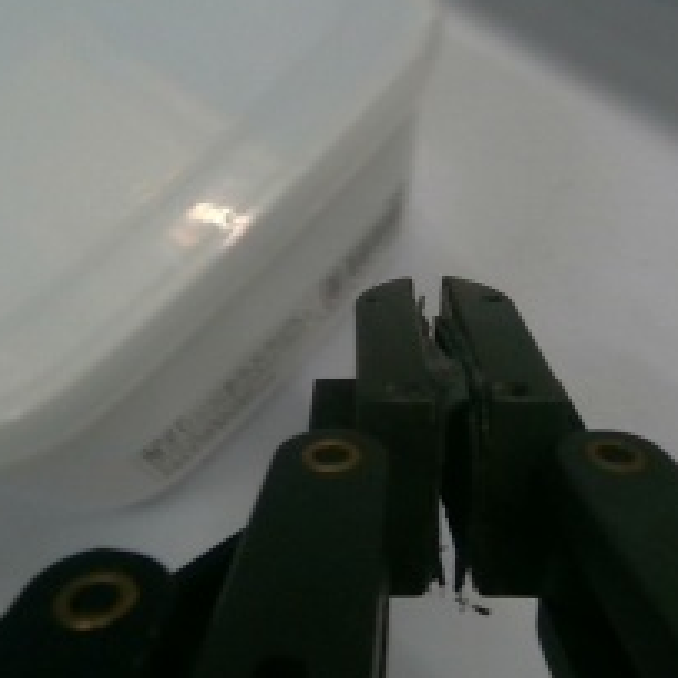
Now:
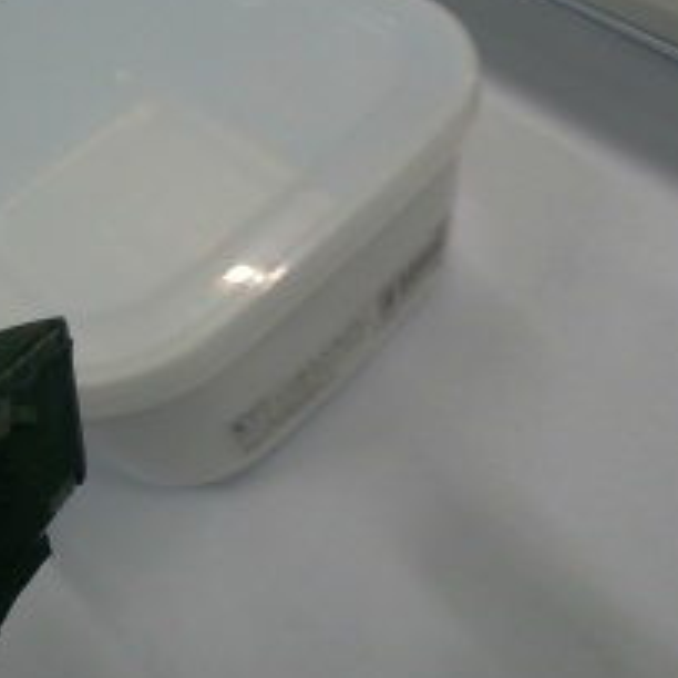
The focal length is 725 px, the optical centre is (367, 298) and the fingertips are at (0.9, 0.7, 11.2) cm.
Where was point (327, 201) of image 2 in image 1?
[266, 158]
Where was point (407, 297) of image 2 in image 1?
[357, 280]
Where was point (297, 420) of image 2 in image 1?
[229, 430]
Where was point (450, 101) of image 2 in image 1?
[406, 40]
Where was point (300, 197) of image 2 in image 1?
[233, 156]
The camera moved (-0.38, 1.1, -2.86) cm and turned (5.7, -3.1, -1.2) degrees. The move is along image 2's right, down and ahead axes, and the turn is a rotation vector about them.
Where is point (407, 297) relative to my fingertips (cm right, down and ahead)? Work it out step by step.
Same point in image 1: (357, 280)
Lens distortion: small
With the camera's turn undone = (357, 280) rotated by (-5.7, 3.1, 1.2) degrees = (396, 352)
Shift in y = 352 - 297 = 55 px
Pixels from centre = 352 - 298 = 54 px
Depth = (focal length · move down - pixels from centre · move ahead) / shift = (725 · 1.1 - 54 · (-2.86)) / 55 = (797.5 - (-154.44)) / 55 = 951.94 / 55 = 17.3 cm
Right of the camera = (x - centre x) · depth / focal length = (407 - 367) · 17.3 / 725 = 1.0 cm
Down from the camera = (y - centre y) · depth / focal length = (297 - 298) · 17.3 / 725 = 0.0 cm
Offset = (right, down, depth) - fingertips = (1.0, 0.0, 17.3) - (0.9, 0.7, 11.2) = (0.1, -0.7, 6.1) cm
Between the fingers? no
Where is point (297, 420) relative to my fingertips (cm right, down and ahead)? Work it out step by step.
Same point in image 1: (229, 430)
Lens distortion: small
With the camera's turn undone = (229, 430) rotated by (-5.7, 3.1, 1.2) degrees = (263, 502)
Shift in y = 502 - 420 = 82 px
Pixels from centre = 502 - 298 = 204 px
Depth = (focal length · move down - pixels from centre · move ahead) / shift = (725 · 1.1 - 204 · (-2.86)) / 82 = (797.5 - (-583.44)) / 82 = 1380.94 / 82 = 16.8 cm
Right of the camera = (x - centre x) · depth / focal length = (297 - 367) · 16.8 / 725 = -1.6 cm
Down from the camera = (y - centre y) · depth / focal length = (420 - 298) · 16.8 / 725 = 2.8 cm
Offset = (right, down, depth) - fingertips = (-1.6, 2.8, 16.8) - (0.9, 0.7, 11.2) = (-2.5, 2.1, 5.6) cm
Between the fingers? no
